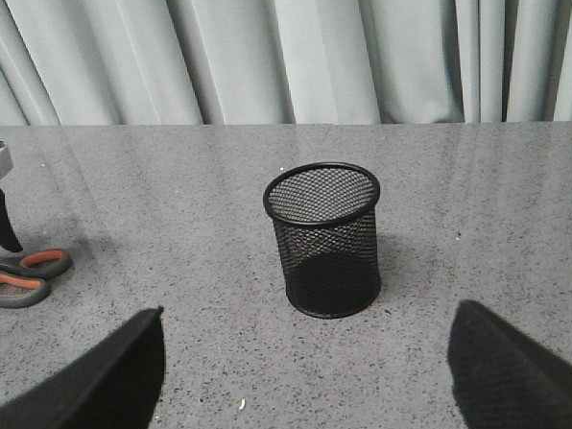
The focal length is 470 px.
Q: Estimate how much forward motion is left before the fingertips draw even with the scissors. [cm] Reply in plain English.
A: About 30.5 centimeters along the axis.
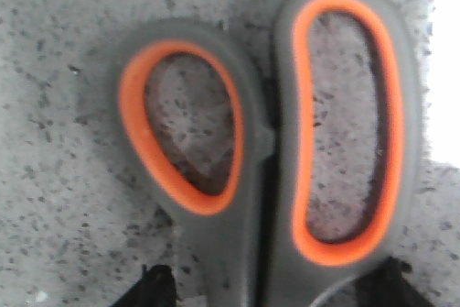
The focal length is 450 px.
Q: Estimate how much forward motion is left before the fingertips draw even with the scissors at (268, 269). [cm] Reply in plain English.
A: About 0.7 centimeters along the axis.
